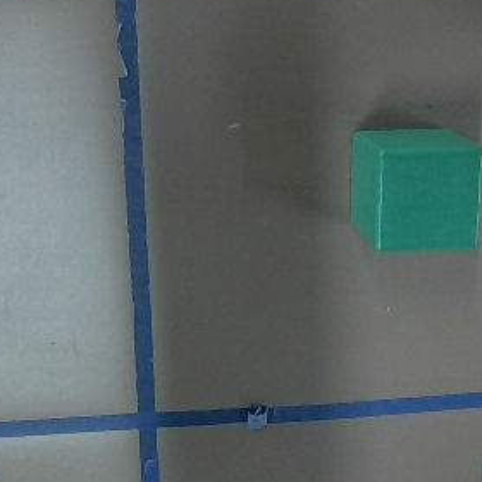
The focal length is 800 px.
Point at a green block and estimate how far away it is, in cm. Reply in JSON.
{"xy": [417, 178], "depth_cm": 37.3}
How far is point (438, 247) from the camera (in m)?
0.38
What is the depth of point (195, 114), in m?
0.40
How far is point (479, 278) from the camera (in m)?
0.43
